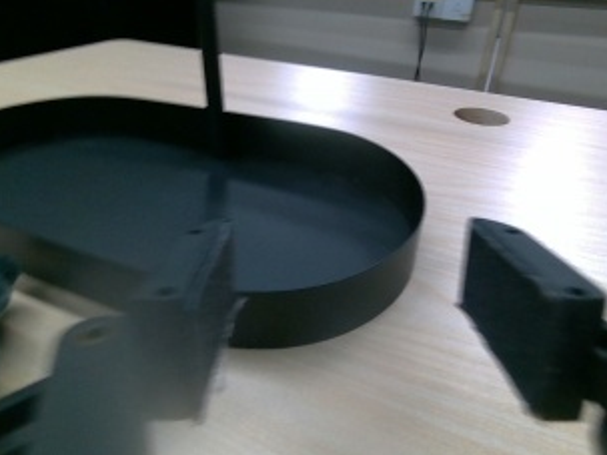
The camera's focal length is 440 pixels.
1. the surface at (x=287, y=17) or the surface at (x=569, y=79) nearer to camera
The surface at (x=569, y=79).
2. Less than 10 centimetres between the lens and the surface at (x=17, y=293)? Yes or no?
No.
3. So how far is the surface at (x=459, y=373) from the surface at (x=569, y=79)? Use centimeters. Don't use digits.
One hundred thirty centimetres.
